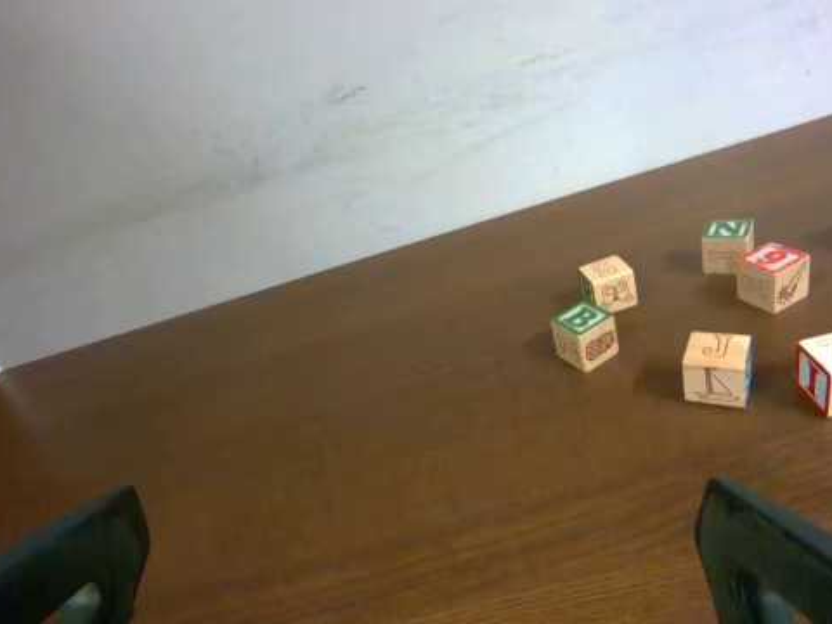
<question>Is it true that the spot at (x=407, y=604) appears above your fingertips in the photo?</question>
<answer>No.</answer>
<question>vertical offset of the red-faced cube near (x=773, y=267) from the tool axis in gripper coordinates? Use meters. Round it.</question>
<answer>Move the gripper 0.06 meters down.</answer>
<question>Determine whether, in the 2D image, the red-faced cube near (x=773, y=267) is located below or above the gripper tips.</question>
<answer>In the 2D image, the red-faced cube near (x=773, y=267) is above the gripper tips.</answer>
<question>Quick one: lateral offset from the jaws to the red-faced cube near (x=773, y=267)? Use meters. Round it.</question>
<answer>For the red-faced cube near (x=773, y=267): 0.22 meters right.</answer>
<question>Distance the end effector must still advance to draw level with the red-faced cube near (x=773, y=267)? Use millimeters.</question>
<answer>Something like 257 millimeters.</answer>
